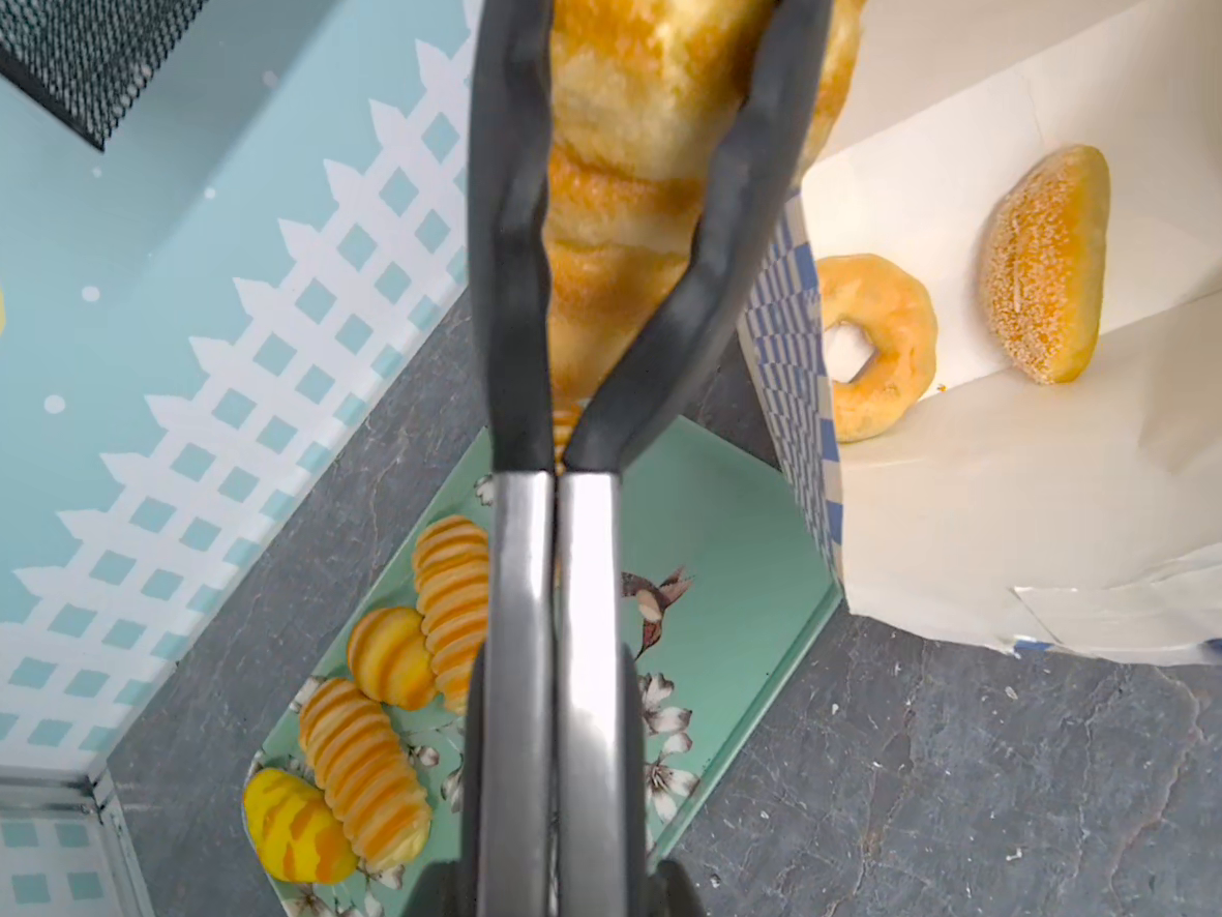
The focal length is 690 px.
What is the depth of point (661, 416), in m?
0.08
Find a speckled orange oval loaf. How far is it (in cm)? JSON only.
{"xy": [348, 738], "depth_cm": 51.1}
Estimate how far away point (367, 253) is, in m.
0.65
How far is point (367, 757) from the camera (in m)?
0.50
